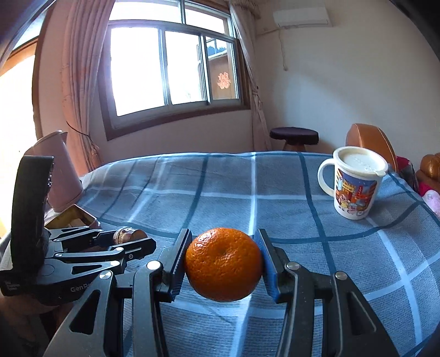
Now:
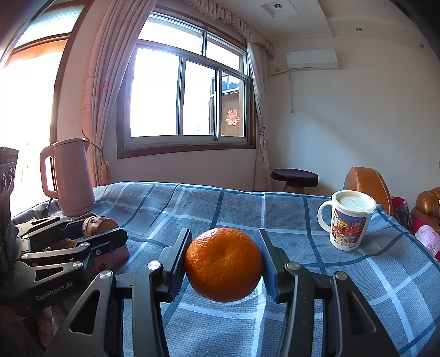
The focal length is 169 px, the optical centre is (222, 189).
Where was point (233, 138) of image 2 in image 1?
[226, 100]
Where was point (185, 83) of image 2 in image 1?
[167, 53]
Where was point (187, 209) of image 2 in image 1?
[169, 182]
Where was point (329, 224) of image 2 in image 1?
[332, 187]
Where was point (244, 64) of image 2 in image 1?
[229, 26]
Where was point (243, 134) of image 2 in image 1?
[237, 96]
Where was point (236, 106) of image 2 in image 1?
[226, 69]
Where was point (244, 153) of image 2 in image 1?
[239, 114]
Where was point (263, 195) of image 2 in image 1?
[253, 156]
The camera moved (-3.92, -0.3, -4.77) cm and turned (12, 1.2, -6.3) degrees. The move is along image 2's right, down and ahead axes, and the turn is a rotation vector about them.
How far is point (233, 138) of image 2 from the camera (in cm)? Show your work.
In image 1: (226, 100)
Lens distortion: too large to triangulate
Depth ~ 208.2 cm
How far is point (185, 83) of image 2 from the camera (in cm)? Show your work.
In image 1: (167, 53)
Lens distortion: too large to triangulate
Depth ~ 142.0 cm
